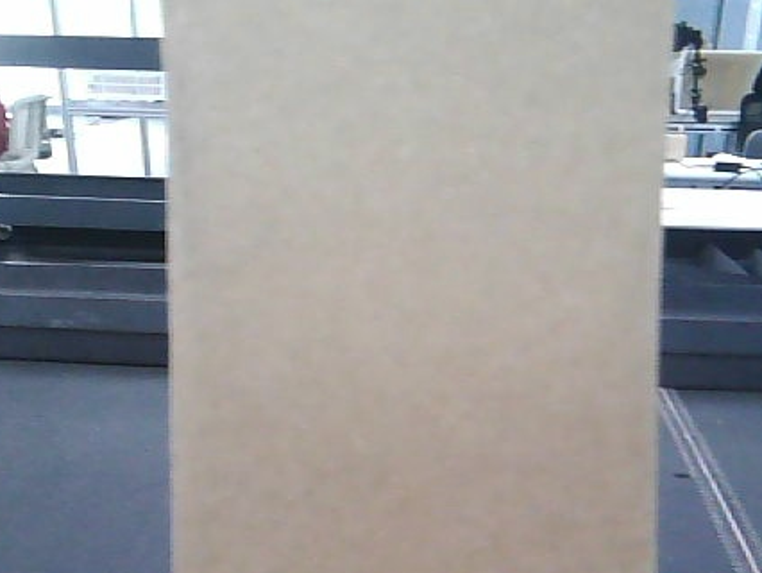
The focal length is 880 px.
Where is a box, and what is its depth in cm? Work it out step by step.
Location: (417, 430)
Endpoints: (170, 427), (657, 427)
Size in pixels = 657 - 170 = 487 px
Real size ≈ 5.0 cm
Depth = focal length × real size / size in pixels = 880 × 5.0 / 487 = 9.0 cm
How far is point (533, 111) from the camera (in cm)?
8.8
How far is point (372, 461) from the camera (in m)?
0.090
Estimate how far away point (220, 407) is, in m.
0.090
